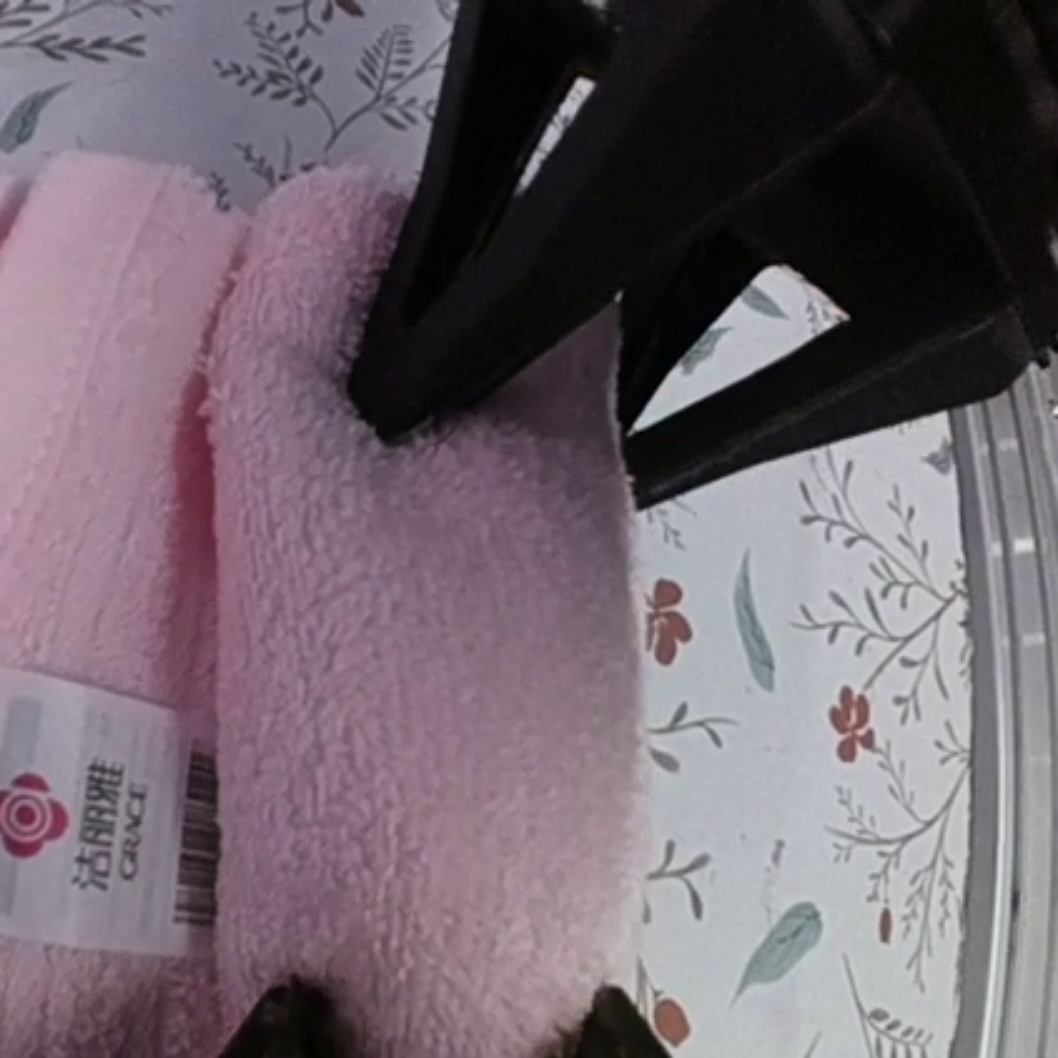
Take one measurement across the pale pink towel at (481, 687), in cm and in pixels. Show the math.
Real span ≈ 5.6 cm
Endpoints: (220, 691), (641, 685)
Span in pixels = √((641 - 220)² + (691 - 685)²) = 421 px
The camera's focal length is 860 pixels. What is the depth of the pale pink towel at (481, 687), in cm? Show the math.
Distance from the camera = focal length × real span / span in pixels = 860 × 5.6 / 421 = 11.4 cm
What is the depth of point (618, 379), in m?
0.133
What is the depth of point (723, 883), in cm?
15.4
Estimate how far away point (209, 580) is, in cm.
11.9
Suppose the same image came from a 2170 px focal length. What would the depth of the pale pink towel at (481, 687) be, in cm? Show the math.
Distance from the camera = focal length × real span / span in pixels = 2170 × 5.6 / 421 = 28.9 cm
